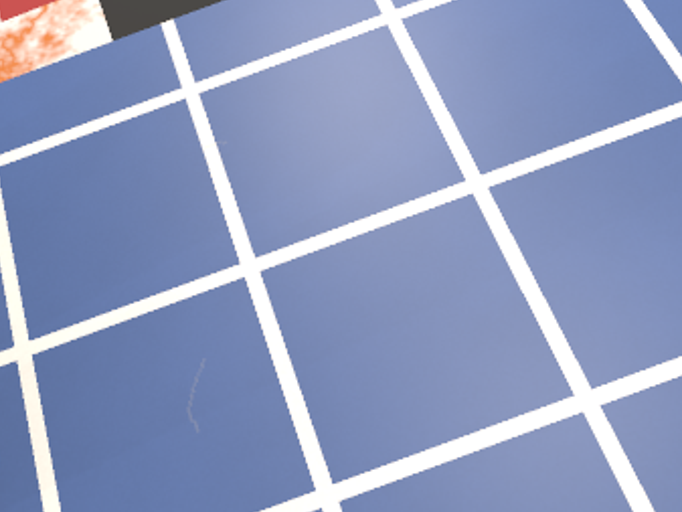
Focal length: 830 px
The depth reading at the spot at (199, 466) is 15.3 cm.
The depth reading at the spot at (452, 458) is 14.8 cm.
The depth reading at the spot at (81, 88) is 19.9 cm.
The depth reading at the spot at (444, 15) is 19.6 cm.
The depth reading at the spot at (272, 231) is 17.5 cm.
